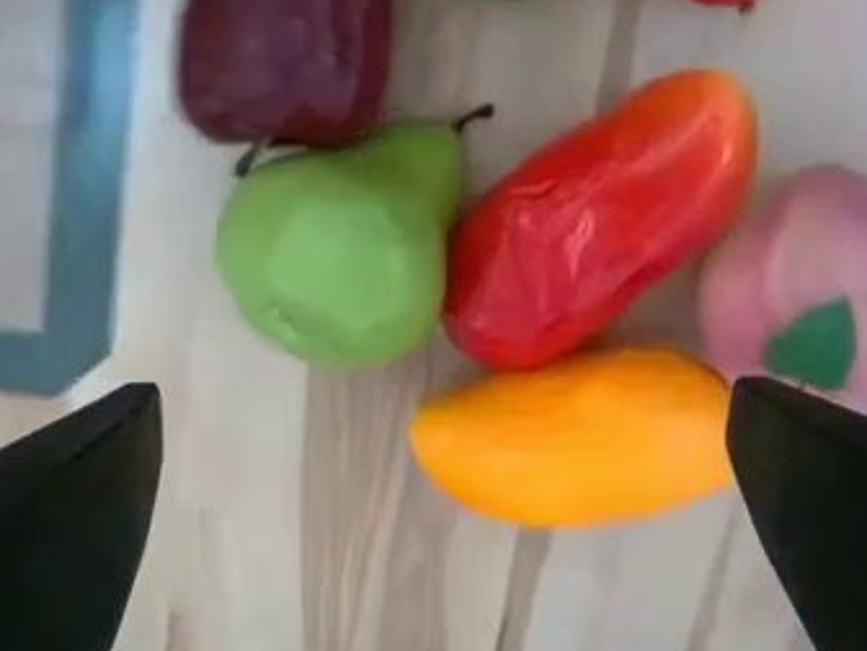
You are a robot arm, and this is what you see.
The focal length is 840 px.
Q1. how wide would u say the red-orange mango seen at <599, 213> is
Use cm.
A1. I'd estimate 5 centimeters.

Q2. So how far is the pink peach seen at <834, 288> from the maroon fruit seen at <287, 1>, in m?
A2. Roughly 0.17 meters in a straight line.

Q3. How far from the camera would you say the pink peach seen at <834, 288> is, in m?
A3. I'd say 0.24 meters.

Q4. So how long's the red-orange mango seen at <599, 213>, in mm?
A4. Roughly 112 millimeters at its longest.

